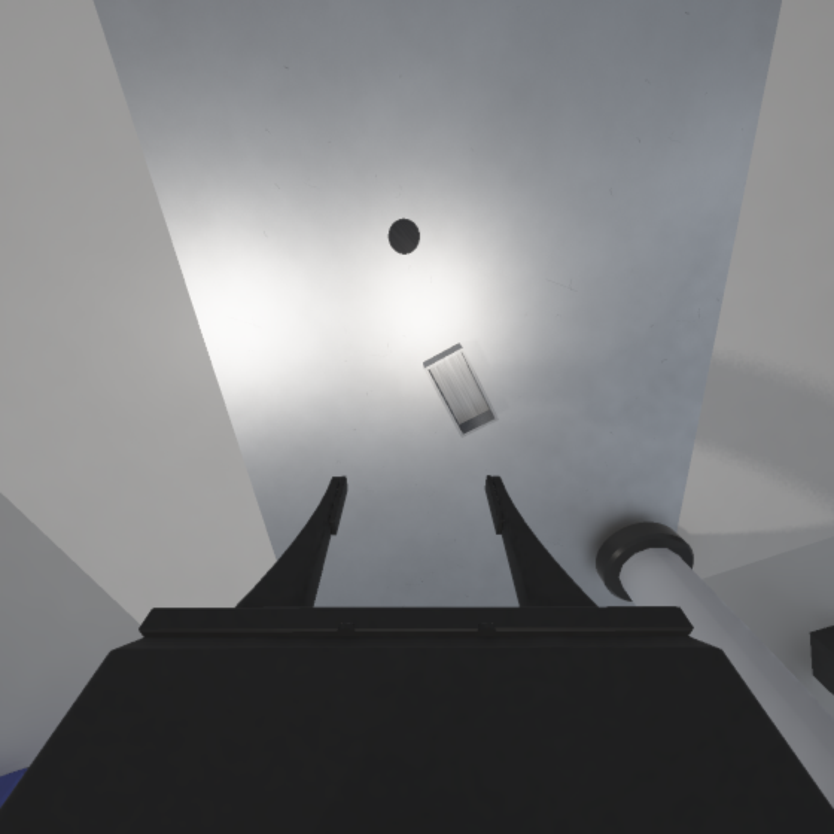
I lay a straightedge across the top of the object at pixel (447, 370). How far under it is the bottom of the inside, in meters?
around 0.022 m
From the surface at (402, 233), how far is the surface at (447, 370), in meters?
around 0.108 m
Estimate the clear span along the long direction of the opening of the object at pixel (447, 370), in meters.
around 0.062 m
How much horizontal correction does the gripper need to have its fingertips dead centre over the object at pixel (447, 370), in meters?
around 0.038 m
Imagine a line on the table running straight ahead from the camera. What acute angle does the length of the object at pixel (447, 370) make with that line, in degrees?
around 27°
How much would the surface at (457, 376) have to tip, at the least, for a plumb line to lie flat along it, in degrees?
around 90°
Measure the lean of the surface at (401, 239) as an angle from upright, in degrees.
around 90°
